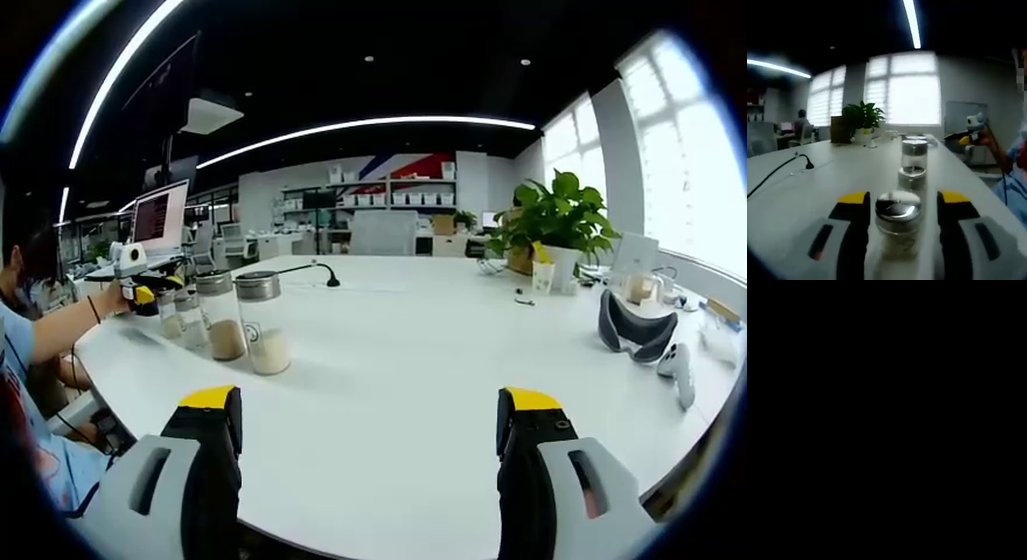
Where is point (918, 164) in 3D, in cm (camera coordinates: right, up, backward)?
(6.3, -5.0, -23.5)

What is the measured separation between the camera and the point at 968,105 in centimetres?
180.4

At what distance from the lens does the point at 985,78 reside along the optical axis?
1.758 meters

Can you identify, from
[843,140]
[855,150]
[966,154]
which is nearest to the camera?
[855,150]

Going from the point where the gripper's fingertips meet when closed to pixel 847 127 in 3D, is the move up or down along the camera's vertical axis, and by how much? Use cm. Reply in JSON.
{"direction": "up", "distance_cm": 15.9}

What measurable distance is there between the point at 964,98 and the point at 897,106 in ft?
4.777

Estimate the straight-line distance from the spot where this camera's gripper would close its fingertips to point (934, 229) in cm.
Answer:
10.9

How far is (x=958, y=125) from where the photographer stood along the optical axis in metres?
1.893

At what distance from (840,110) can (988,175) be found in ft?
11.097

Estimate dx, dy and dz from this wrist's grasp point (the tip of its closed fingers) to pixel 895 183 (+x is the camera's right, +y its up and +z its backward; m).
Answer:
(0.006, -0.071, -0.196)

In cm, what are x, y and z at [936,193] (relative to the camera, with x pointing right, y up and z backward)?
(11.4, -12.8, -25.0)

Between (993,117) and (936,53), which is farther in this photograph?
(936,53)

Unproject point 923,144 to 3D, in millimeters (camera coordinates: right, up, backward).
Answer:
(73, -9, -238)

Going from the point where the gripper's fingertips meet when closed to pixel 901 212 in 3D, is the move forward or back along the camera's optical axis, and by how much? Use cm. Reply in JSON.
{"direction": "back", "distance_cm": 3.4}

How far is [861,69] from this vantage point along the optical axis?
9.054ft

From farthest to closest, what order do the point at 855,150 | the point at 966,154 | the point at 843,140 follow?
the point at 966,154 > the point at 843,140 > the point at 855,150

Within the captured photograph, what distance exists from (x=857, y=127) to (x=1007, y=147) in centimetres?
304.6

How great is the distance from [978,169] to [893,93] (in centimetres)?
255.4

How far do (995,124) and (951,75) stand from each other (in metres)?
1.453

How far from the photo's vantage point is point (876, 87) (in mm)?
2707

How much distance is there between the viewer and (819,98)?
3393 millimetres

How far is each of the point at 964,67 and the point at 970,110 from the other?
1.087 meters

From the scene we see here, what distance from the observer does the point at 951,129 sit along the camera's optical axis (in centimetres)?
194.4

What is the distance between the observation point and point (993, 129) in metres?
1.837

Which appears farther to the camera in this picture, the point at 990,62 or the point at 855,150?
the point at 990,62

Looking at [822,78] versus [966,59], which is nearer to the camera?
[966,59]

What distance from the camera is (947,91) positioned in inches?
83.91
